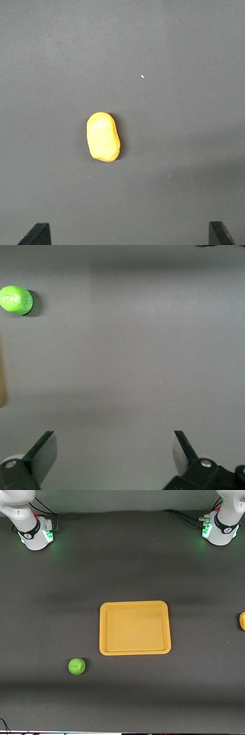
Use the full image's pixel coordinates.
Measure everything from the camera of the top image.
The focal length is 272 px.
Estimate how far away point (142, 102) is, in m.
0.515
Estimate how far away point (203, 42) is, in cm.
49.0
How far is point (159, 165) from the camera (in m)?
0.541
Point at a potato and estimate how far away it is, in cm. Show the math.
Location: (104, 136)
Edges: (103, 112), (103, 161)
Apparent size = 161 − 112 = 49 px
Actual size ≈ 8.9 cm
Distance = focal length × actual size ÷ apparent size = 272 × 8.9 ÷ 49 = 49.4 cm
